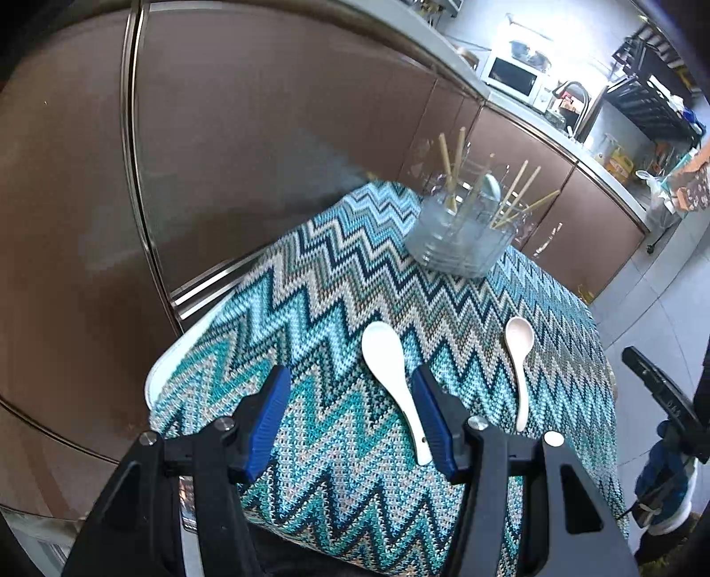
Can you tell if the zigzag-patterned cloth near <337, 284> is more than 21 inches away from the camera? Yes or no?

No

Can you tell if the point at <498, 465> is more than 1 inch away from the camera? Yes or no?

Yes

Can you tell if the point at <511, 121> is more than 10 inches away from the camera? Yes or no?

Yes

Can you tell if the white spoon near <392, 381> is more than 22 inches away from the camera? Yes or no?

No

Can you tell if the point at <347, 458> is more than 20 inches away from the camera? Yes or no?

No

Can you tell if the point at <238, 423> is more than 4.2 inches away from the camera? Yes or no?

No

